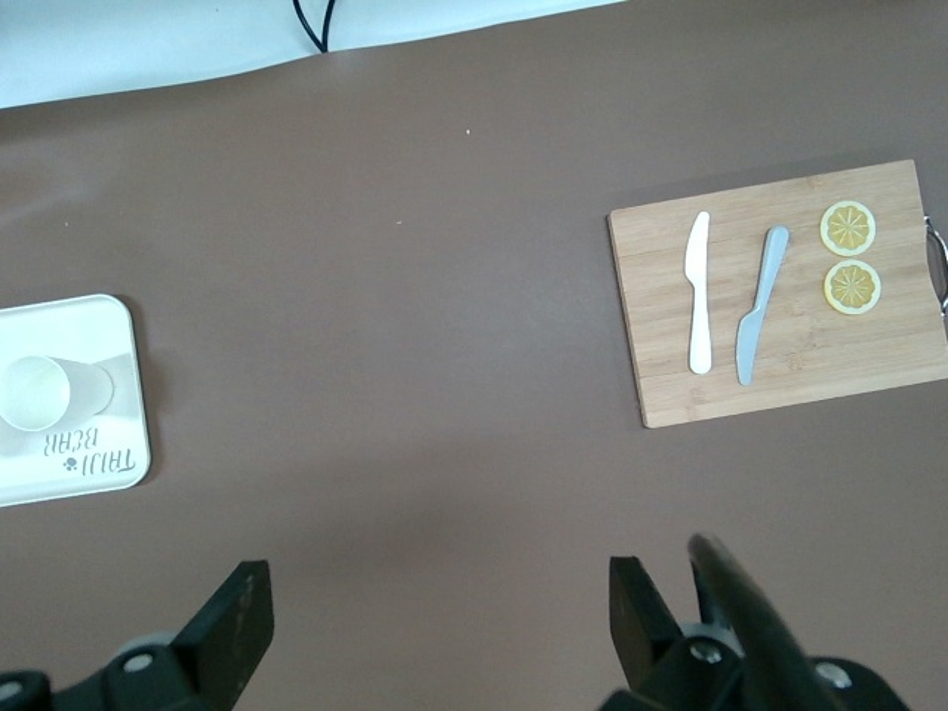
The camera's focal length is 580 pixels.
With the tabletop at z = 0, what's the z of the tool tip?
0.472 metres.
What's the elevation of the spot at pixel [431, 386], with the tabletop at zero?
0.000 metres.
